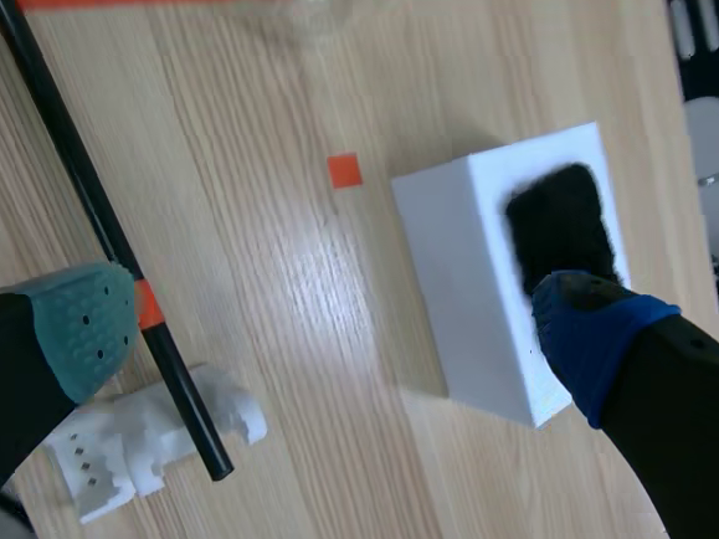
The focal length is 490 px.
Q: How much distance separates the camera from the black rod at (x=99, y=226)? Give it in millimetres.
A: 218 mm
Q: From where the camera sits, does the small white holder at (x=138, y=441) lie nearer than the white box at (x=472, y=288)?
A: yep
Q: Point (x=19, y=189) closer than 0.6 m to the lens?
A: yep
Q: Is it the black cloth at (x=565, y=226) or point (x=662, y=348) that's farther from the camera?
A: the black cloth at (x=565, y=226)
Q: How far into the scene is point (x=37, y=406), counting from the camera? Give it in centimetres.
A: 9 cm
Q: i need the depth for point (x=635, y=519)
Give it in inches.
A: 17 in
